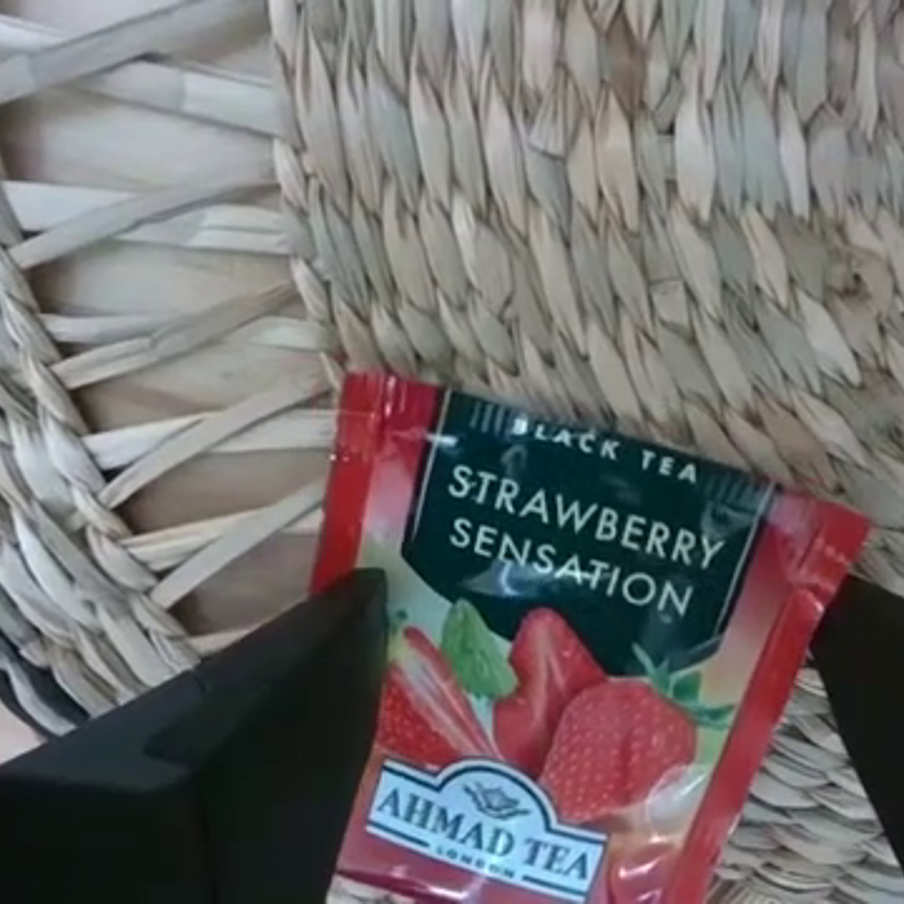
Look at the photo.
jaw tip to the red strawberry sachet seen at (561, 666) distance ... 1.9 centimetres
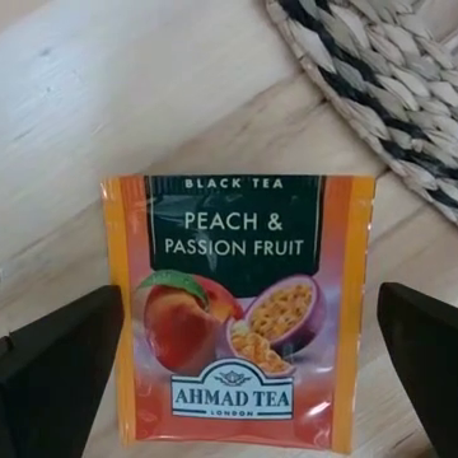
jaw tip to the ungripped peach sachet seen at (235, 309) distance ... 1.0 centimetres
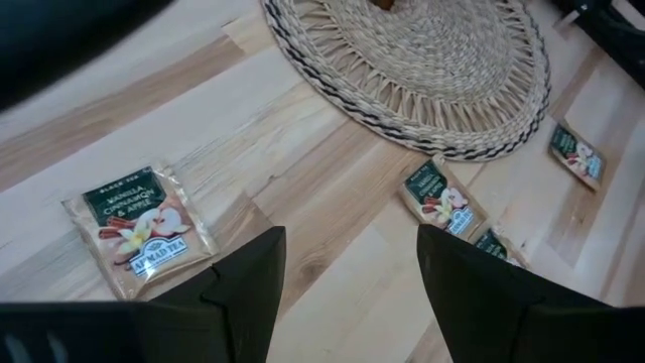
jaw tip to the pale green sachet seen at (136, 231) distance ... 16.3 centimetres
